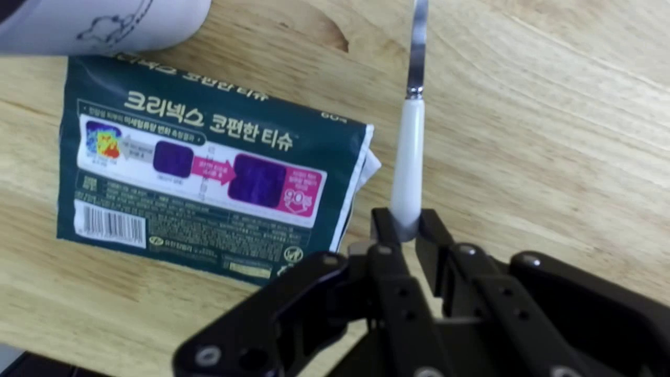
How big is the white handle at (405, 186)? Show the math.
Actual size ≈ 5.9 cm
Edge pixels: (404, 241), (409, 100)
Size in pixels = sqrt((409 - 404)^2 + (241 - 100)^2) = 141 px
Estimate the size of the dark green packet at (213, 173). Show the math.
Actual size ≈ 15.8 cm
Edge pixels: (60, 138), (351, 206)
Size in pixels = sqrt((351 - 60)^2 + (206 - 138)^2) = 299 px
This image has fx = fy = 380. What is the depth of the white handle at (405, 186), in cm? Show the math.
Distance = focal length * actual size / size in pixels = 380 * 5.9 / 141 = 15.9 cm
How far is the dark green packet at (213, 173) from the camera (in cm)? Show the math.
Distance = focal length * actual size / size in pixels = 380 * 15.8 / 299 = 20.1 cm
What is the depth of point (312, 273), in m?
0.11
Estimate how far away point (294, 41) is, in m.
0.21
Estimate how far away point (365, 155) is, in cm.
20.7
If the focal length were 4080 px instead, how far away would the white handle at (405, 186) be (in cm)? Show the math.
Distance = focal length * actual size / size in pixels = 4080 * 5.9 / 141 = 170.7 cm
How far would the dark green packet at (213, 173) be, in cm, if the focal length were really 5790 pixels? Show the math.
Distance = focal length * actual size / size in pixels = 5790 * 15.8 / 299 = 306.0 cm
